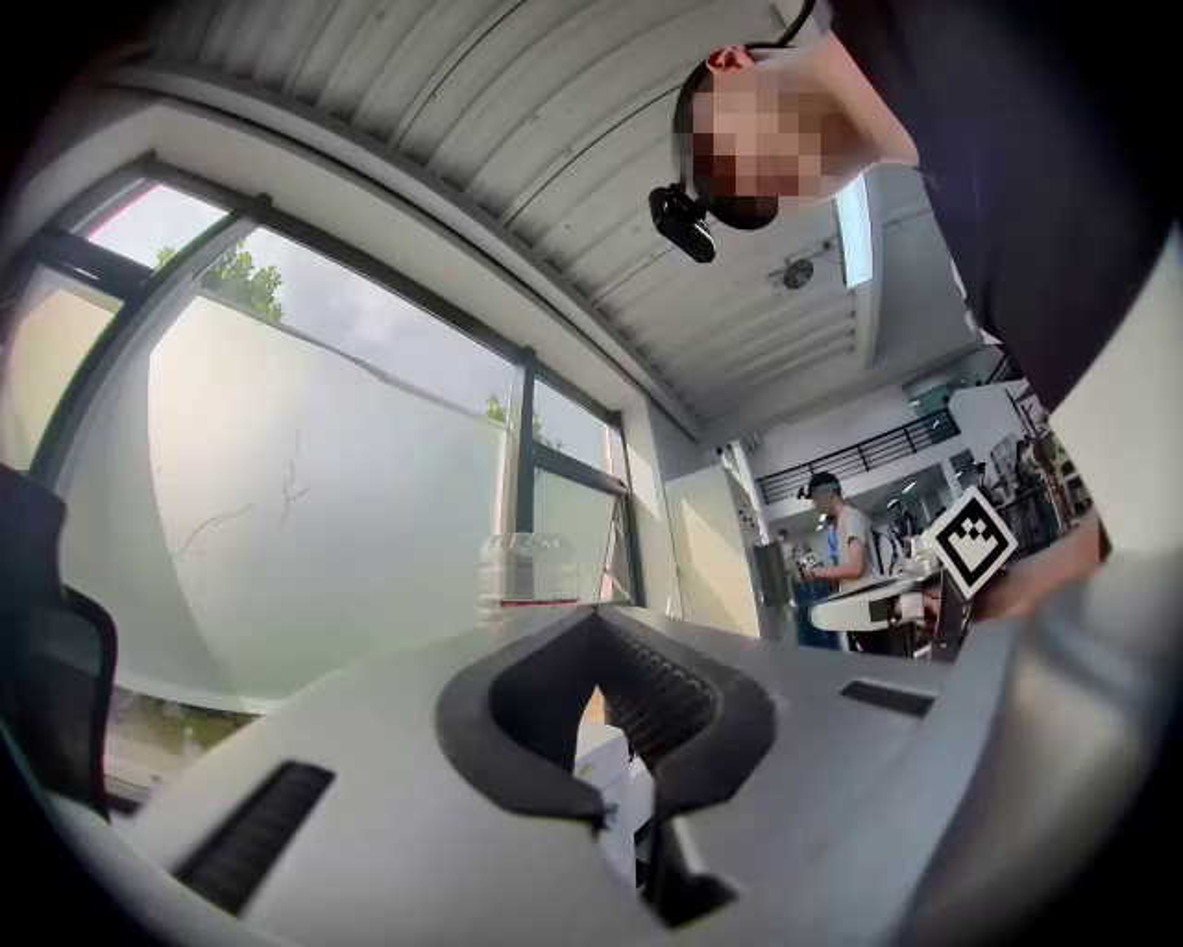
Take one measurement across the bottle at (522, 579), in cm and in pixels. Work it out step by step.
Real span ≈ 22.0 cm
Opposite edges: (479, 579), (579, 579)
Apparent span = 579 - 479 = 100 px
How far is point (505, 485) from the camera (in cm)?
124.7
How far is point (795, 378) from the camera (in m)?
2.369
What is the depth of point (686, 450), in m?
2.582
